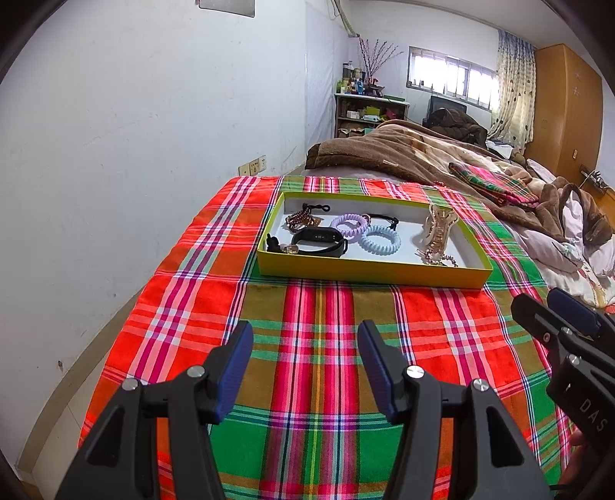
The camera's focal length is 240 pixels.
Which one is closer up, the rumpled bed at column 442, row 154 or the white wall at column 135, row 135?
That's the white wall.

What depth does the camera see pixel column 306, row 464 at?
Its depth is about 11.8 cm.

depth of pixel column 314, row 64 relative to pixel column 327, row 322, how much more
I'd say 114.9 cm.

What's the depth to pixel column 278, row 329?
Somewhere near 20.7 cm.

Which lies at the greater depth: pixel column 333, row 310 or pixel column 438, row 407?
That's pixel column 333, row 310.

